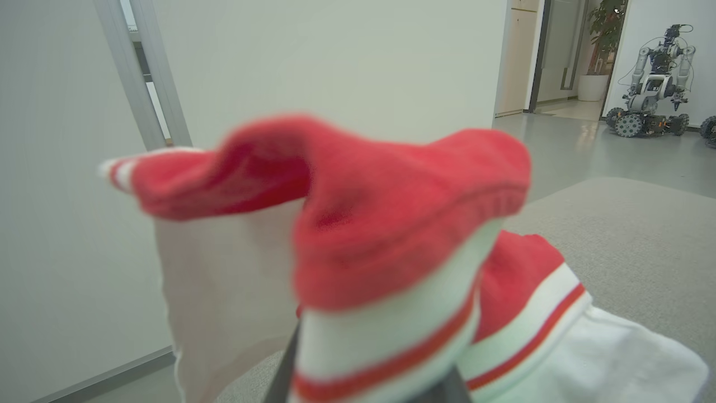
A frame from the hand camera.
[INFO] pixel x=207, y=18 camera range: 50.7 cm
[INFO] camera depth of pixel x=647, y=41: 238.4 cm
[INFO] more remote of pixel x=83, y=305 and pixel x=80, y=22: pixel x=83, y=305
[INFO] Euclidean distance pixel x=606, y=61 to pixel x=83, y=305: 510.0 cm
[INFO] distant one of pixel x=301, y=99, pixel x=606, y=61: pixel x=606, y=61
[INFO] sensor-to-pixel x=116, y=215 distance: 54.1 cm
